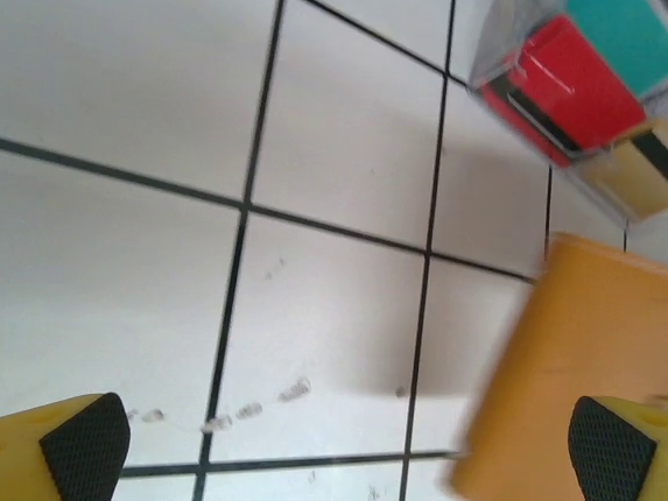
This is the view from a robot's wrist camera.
[INFO] farther item, the surface at x=201, y=150 vs the surface at x=449, y=337: surface at x=449, y=337
[INFO] farther item, the surface at x=106, y=266 vs the surface at x=408, y=389: surface at x=408, y=389
[INFO] farther item, the surface at x=456, y=408 vs the surface at x=296, y=446: surface at x=456, y=408
